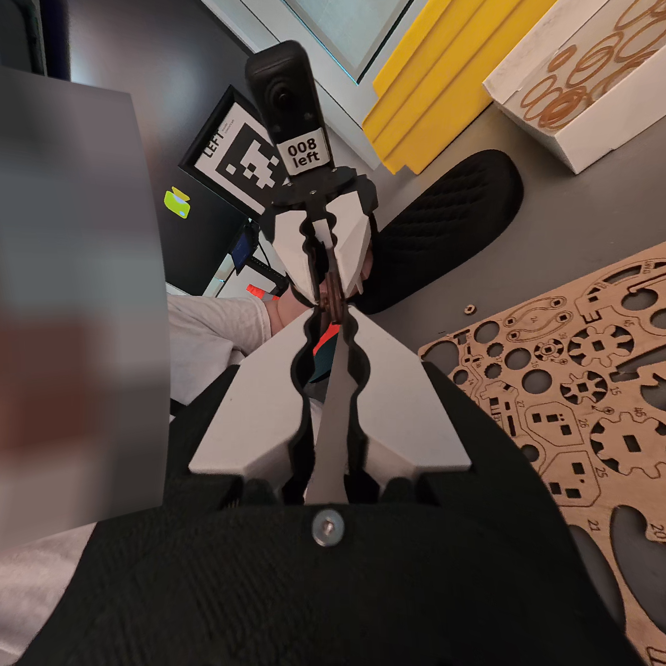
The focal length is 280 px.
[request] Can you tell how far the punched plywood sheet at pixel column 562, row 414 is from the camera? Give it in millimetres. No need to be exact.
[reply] 124 millimeters
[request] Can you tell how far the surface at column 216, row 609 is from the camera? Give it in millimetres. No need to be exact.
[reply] 41 millimeters
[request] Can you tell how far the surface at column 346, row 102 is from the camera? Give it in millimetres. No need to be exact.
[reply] 2305 millimeters
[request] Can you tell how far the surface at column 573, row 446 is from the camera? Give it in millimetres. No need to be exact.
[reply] 116 millimeters
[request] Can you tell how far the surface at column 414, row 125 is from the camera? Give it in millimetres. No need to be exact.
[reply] 343 millimeters
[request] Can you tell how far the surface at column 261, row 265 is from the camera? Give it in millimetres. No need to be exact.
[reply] 2032 millimeters
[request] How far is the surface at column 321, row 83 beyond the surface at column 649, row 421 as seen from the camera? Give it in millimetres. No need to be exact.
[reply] 2115 millimeters
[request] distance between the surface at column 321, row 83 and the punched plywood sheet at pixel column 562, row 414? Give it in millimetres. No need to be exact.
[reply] 2912 millimeters
